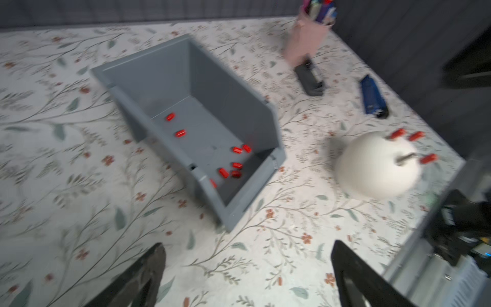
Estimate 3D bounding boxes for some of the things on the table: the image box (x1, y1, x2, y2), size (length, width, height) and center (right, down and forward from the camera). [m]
1. gray plastic bin: [92, 35, 286, 231], [0.240, 0.159, 0.118], [-0.065, -0.030, 0.273] m

